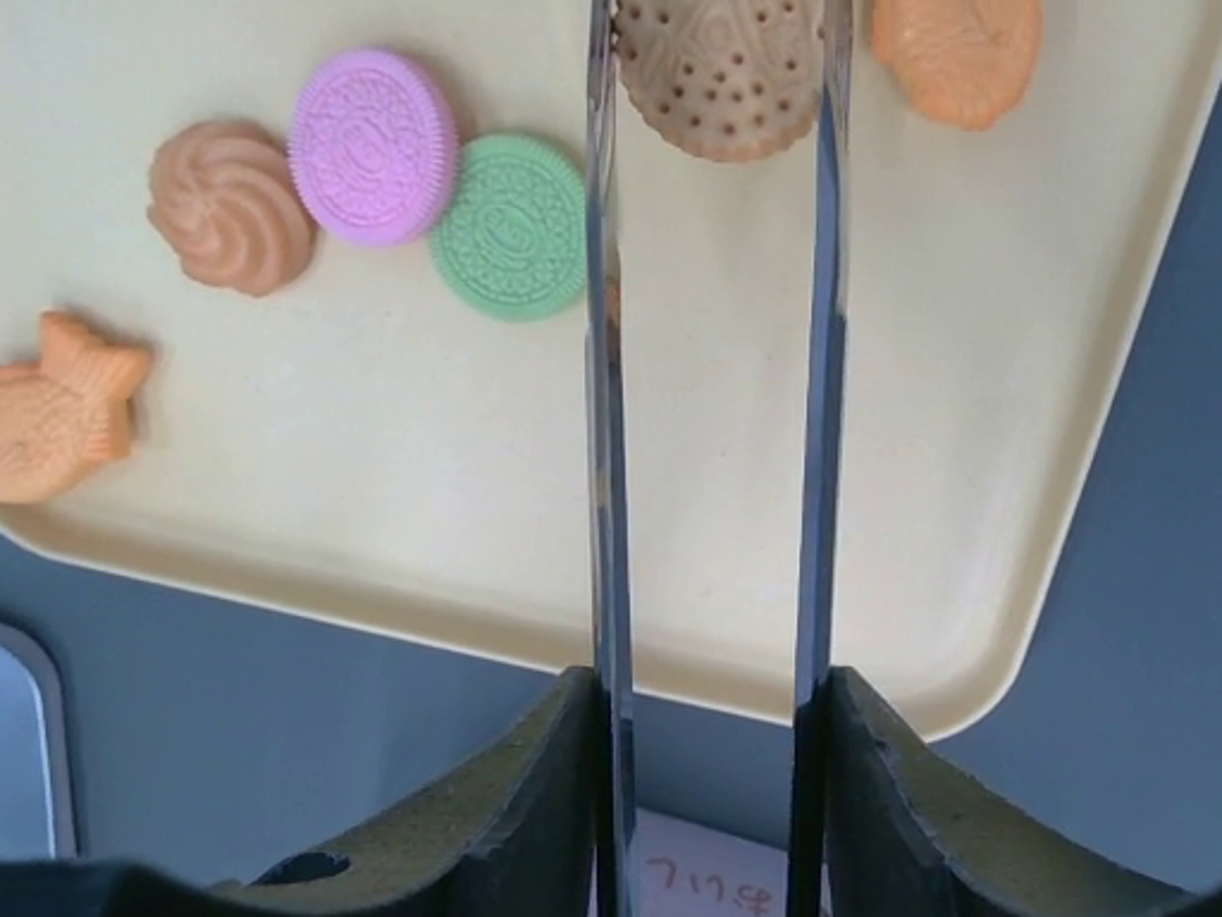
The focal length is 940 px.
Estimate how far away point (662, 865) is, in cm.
27.5
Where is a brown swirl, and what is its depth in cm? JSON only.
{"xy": [225, 206], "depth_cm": 22.7}
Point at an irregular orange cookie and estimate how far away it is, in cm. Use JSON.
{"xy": [51, 419], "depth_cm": 24.8}
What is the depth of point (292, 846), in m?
0.314
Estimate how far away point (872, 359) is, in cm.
24.0
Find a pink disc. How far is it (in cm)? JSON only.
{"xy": [373, 127], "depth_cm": 22.0}
